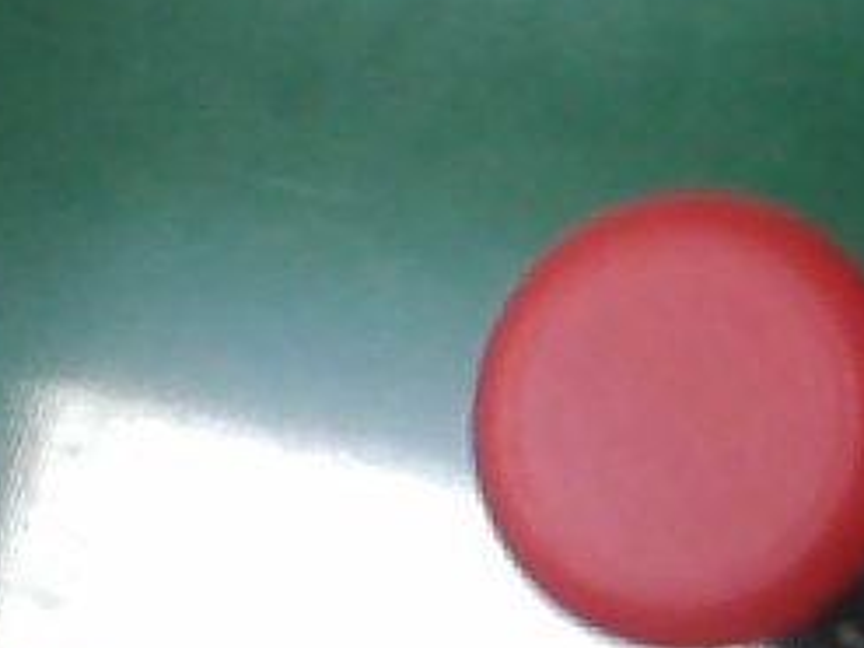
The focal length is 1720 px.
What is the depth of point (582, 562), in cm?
13.0
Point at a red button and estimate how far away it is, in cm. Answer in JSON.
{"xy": [694, 408], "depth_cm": 13.2}
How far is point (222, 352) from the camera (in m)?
0.231
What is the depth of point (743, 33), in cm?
22.8
